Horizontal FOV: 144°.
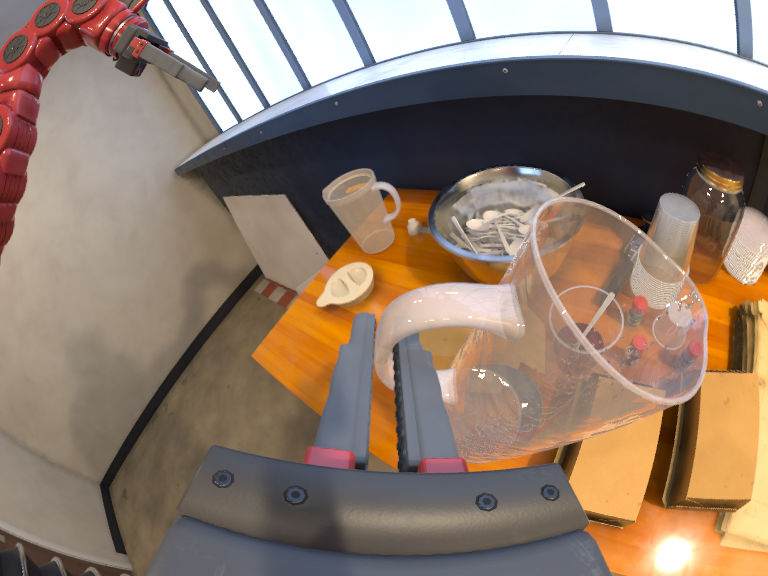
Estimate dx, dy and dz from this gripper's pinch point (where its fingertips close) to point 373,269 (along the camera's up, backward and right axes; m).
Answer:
(0.061, -0.474, -0.022)

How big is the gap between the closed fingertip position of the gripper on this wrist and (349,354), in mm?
49

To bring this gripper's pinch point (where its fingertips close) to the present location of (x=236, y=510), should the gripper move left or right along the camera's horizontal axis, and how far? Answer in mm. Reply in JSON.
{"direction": "left", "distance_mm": 27}

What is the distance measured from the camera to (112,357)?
1.49 m

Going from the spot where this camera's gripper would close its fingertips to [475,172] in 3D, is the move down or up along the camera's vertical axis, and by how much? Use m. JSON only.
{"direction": "up", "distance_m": 0.237}

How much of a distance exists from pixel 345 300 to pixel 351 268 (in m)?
0.09

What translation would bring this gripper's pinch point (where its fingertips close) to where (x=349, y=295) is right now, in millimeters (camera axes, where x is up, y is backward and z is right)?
(8, -417, -66)

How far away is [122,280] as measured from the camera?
1488mm

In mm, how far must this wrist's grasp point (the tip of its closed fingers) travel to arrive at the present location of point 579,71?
386

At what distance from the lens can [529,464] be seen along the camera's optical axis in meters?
0.30

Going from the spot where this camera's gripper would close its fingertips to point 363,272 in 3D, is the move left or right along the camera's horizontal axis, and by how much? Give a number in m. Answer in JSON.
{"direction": "left", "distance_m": 0.042}

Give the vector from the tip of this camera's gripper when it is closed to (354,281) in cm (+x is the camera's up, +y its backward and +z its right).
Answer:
(3.5, -45.2, -6.0)

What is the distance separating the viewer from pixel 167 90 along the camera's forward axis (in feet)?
4.46

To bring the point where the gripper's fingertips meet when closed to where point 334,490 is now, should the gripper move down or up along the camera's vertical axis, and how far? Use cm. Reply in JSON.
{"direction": "down", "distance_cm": 1.7}

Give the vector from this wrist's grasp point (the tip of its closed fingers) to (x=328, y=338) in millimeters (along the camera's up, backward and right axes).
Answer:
(-73, -396, -104)

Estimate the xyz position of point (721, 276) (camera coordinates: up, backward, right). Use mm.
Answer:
(20, -294, 583)

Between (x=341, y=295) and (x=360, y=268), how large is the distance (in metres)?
0.07

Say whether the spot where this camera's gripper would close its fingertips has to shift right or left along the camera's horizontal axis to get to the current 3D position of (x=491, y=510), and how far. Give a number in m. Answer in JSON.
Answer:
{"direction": "right", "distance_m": 0.021}

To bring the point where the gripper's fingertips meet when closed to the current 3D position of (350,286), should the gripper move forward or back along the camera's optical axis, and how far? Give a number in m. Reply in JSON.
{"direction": "forward", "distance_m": 0.433}

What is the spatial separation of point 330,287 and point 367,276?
84 mm
